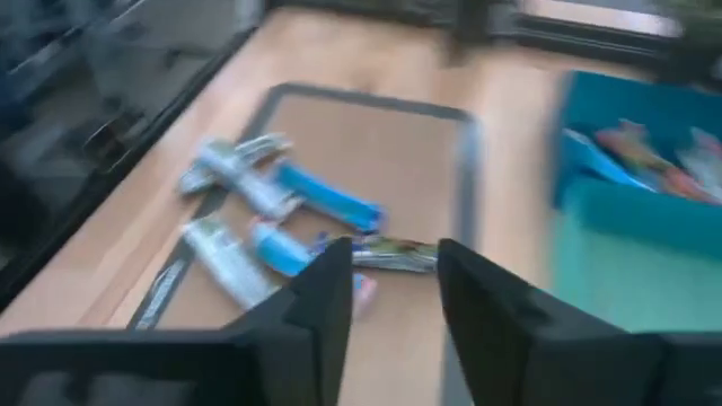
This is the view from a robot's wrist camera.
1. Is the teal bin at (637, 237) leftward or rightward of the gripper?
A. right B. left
A.
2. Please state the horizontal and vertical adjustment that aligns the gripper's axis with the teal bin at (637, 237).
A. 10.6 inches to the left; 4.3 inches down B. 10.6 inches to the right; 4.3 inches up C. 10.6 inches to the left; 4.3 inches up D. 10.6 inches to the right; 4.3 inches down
D.
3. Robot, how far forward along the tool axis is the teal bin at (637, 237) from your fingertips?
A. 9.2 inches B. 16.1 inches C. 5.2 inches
A.
